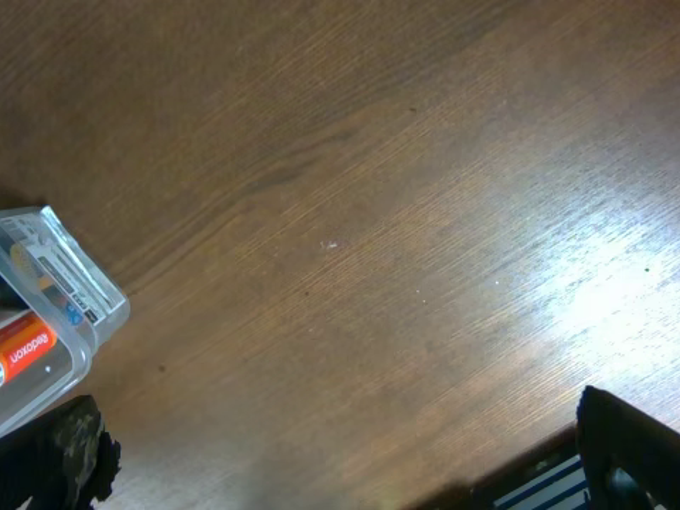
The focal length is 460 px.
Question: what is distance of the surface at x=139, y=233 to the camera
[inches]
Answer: 13.9 in

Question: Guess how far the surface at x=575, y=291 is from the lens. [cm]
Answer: 37.4 cm

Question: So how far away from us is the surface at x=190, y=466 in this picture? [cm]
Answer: 40.7 cm

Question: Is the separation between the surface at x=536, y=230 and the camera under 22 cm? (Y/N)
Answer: N

